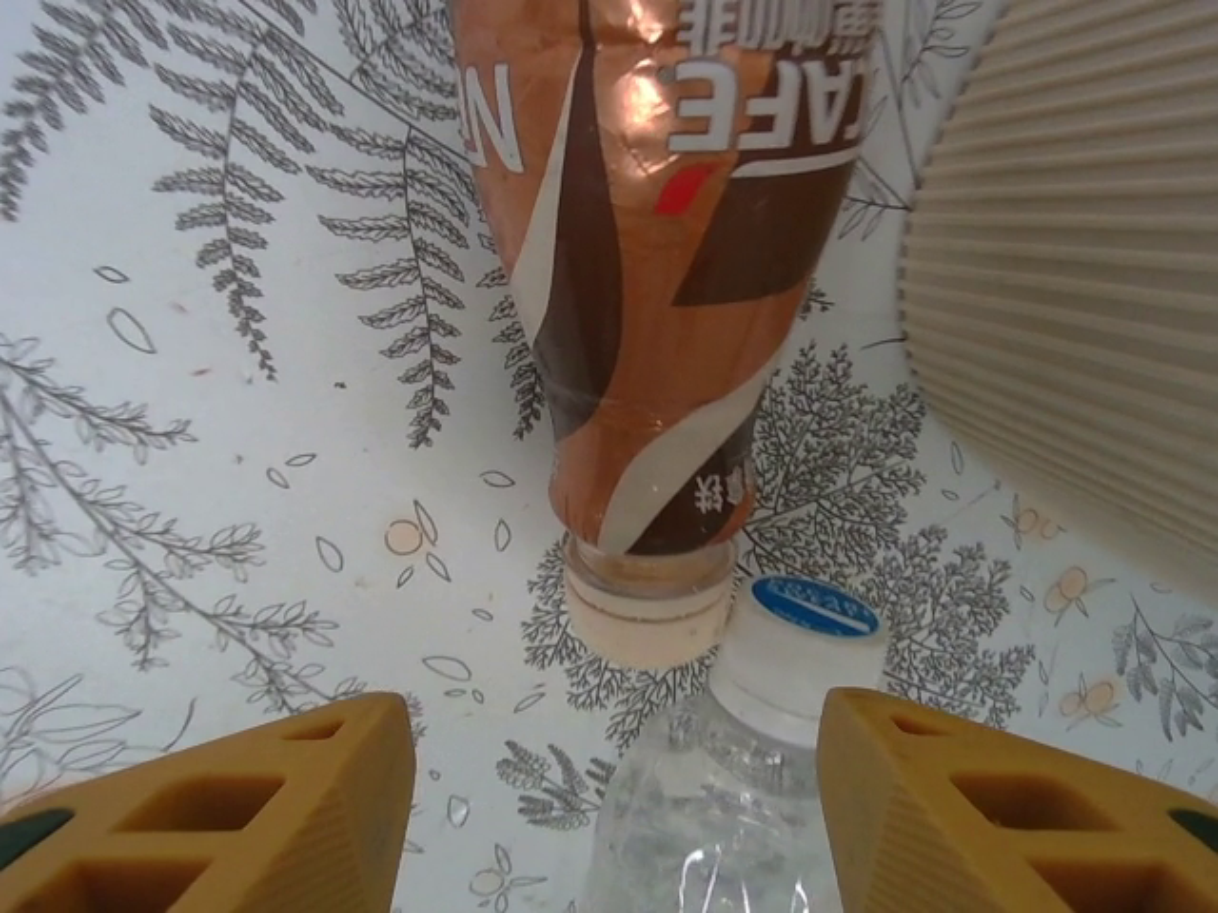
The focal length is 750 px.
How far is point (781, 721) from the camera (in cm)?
13.5
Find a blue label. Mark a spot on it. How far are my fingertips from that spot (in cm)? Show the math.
Where the fingertips would meet: pixel (615, 728), depth ≈ 9.4 cm
Blue label: pixel (819, 607), depth ≈ 14.1 cm
Ahead = object depth - fingertip depth = 14.1 - 9.4 = 4.7 cm
Right of the fingertips ≈ 3.9 cm
Down from the fingertips ≈ -0.5 cm
Straight-line distance = sqrt(ahead^2 + right^2 + down^2) = sqrt(4.7^2 + 3.9^2 + (-0.5)^2) = 6.1 cm
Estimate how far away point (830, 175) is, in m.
0.096
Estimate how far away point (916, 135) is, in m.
0.153
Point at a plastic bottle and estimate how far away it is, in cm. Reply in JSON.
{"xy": [678, 803], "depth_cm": 18.3}
